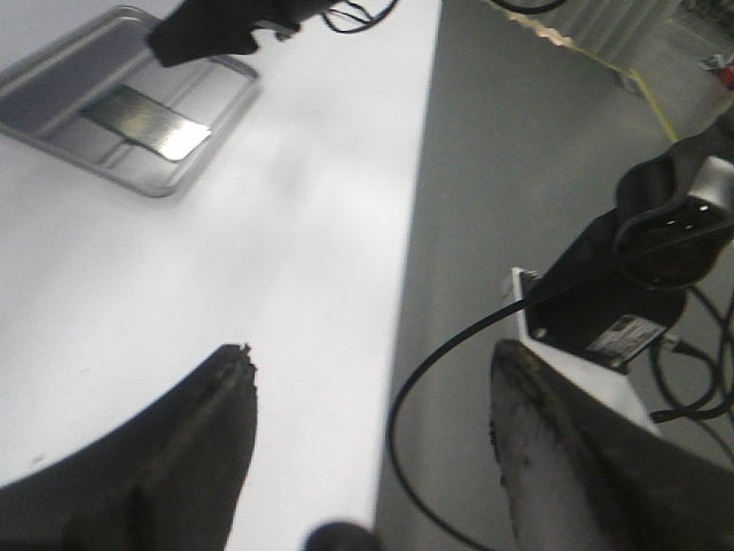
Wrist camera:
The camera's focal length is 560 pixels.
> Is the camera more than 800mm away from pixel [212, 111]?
No.
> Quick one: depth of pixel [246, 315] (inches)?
14.3in, roughly.
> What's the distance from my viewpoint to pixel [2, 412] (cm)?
The camera is 26.5cm from pixel [2, 412].
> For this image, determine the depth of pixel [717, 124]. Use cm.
About 39.0cm.
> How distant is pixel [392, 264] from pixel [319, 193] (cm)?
roughly 9.1cm
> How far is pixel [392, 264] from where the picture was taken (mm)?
It's roughly 459mm from the lens.
